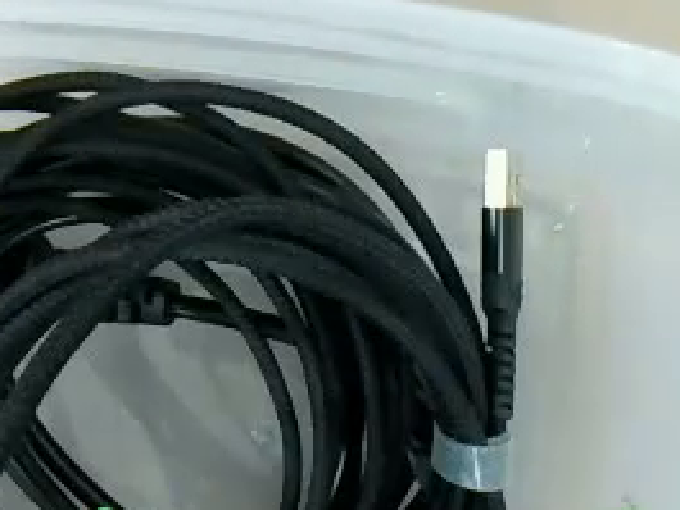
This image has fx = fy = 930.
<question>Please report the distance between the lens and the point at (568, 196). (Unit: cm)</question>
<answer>Depth: 26.4 cm.</answer>
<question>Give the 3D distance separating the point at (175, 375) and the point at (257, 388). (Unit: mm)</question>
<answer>Approximately 24 mm.</answer>
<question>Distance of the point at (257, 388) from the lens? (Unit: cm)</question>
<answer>Depth: 26.4 cm.</answer>
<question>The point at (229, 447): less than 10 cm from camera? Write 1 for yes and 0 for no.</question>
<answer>0</answer>
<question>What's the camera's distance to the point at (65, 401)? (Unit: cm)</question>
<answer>The camera is 26.2 cm from the point at (65, 401).</answer>
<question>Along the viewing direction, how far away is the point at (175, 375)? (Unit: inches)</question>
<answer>I'd estimate 10.3 in.</answer>
